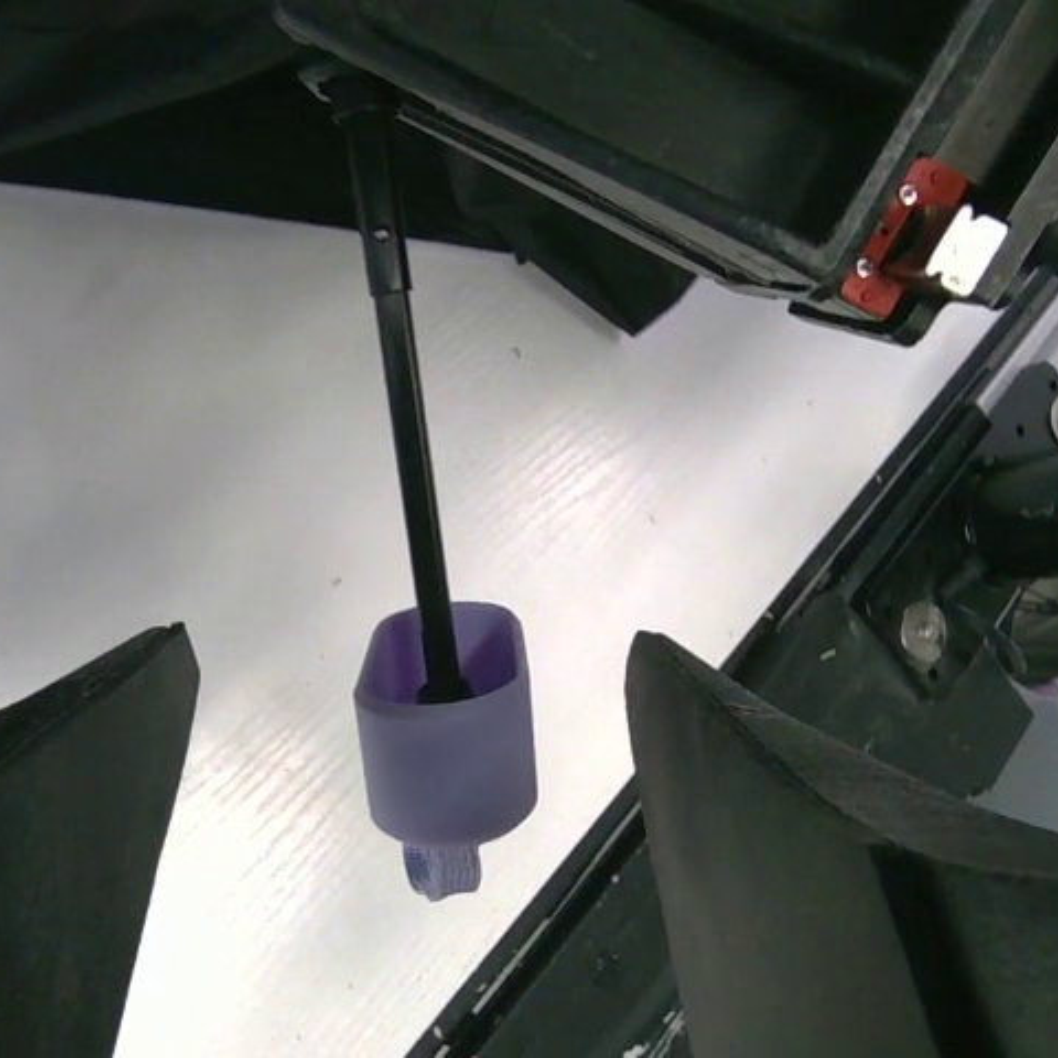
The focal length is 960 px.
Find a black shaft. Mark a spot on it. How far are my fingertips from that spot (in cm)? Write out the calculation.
Where the fingertips would meet: pixel (412, 646), depth ≈ 14.9 cm
Black shaft: pixel (362, 111), depth ≈ 13.6 cm
Ahead = object depth - fingertip depth = 13.6 - 14.9 = -1.3 cm
Right of the fingertips ≈ -0.7 cm
Down from the fingertips ≈ -7.8 cm
Straight-line distance = √(ahead² + right² + down²) = √((-1.3)² + (-0.7)² + (-7.8)²) = 7.9 cm
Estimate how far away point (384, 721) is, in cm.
15.0
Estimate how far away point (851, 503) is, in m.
0.461
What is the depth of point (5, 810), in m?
0.089
